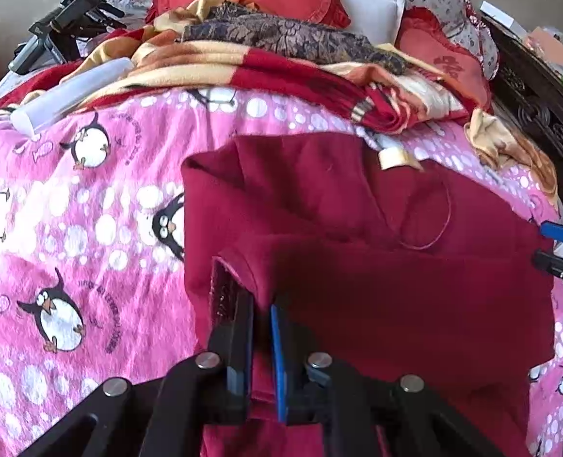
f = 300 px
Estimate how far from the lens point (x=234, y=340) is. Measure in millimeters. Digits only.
88
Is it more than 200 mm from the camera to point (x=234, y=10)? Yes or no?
yes
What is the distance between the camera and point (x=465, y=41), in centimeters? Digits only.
72.5
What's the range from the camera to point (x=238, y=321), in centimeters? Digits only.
10.0
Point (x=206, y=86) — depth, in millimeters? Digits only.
238
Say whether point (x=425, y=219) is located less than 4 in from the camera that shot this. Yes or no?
no
